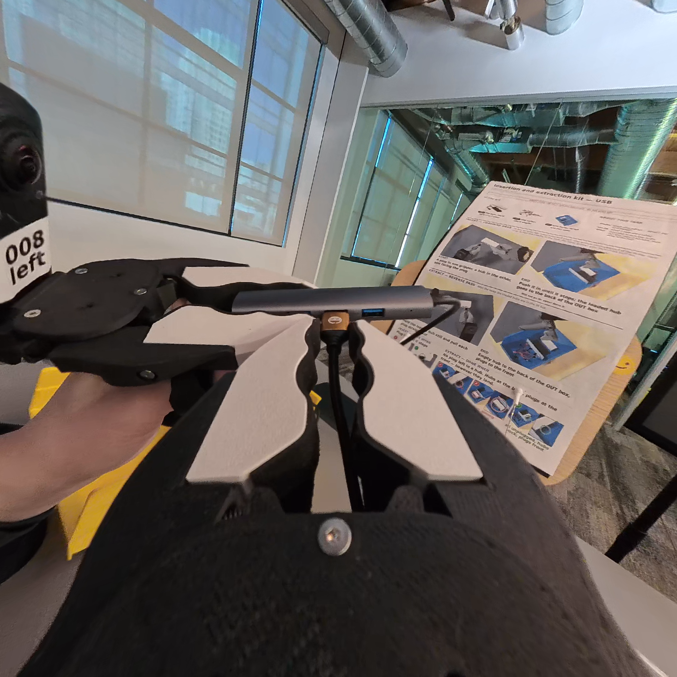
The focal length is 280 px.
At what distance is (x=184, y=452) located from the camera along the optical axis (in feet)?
0.226

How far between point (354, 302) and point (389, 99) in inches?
142.11

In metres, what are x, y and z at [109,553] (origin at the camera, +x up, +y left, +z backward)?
(-0.039, 0.041, -0.052)

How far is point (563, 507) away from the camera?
5.244 ft

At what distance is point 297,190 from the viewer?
328.6cm

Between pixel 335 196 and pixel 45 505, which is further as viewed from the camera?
pixel 335 196

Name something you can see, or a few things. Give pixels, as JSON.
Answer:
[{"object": "black cable", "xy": [339, 414]}]

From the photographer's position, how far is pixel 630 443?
8.884 ft

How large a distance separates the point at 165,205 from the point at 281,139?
1398mm

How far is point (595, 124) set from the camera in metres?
3.096

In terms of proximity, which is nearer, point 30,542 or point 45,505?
point 45,505

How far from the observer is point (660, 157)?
3517 millimetres

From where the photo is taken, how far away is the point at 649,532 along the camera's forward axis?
1605 mm

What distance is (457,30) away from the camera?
239.9cm

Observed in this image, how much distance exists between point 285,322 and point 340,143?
3631 mm

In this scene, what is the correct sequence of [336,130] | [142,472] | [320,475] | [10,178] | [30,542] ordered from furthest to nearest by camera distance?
1. [336,130]
2. [320,475]
3. [30,542]
4. [10,178]
5. [142,472]

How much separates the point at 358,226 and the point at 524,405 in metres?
4.491

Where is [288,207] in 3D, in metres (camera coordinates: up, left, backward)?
(1.566, 0.592, -3.395)
